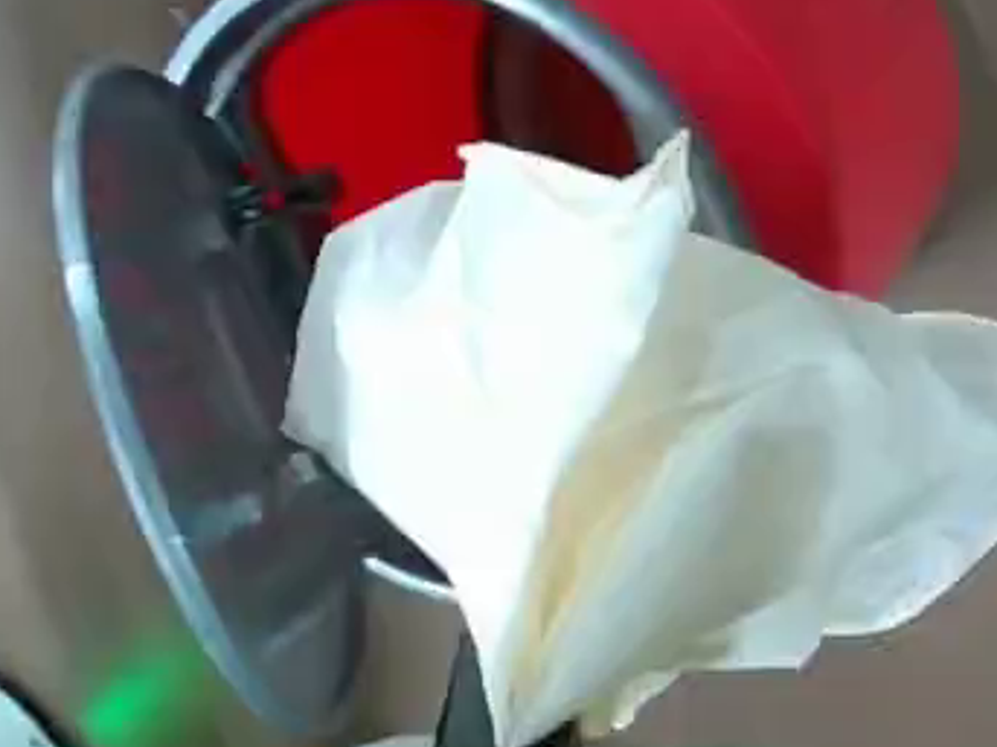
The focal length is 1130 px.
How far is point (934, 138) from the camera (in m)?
0.34
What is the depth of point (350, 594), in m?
0.27
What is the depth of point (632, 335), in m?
0.13
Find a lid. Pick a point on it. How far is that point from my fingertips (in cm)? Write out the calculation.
Where the fingertips would meet: pixel (529, 678), depth ≈ 15.6 cm
Lid: pixel (184, 277), depth ≈ 23.2 cm
Ahead = object depth - fingertip depth = 23.2 - 15.6 = 7.6 cm
Right of the fingertips ≈ -7.5 cm
Down from the fingertips ≈ -5.6 cm
Distance = √(ahead² + right² + down²) = √(7.6² + (-7.5)² + (-5.6)²) = 12.1 cm
